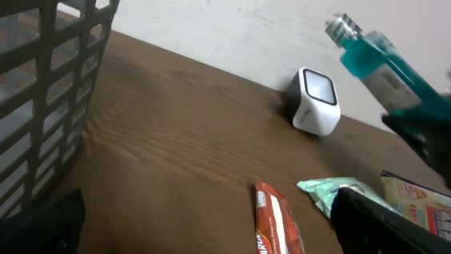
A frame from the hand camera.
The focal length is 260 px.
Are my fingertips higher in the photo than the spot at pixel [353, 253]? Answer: Yes.
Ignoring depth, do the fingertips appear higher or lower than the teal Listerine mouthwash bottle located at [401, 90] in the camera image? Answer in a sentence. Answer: In the camera image, the fingertips appear lower than the teal Listerine mouthwash bottle located at [401, 90].
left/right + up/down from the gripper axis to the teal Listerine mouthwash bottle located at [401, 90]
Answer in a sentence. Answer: You'd move 222 mm right and 37 mm down.
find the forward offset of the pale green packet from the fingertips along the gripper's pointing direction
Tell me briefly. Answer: 205 mm forward.
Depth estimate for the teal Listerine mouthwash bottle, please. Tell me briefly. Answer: About 294 mm.
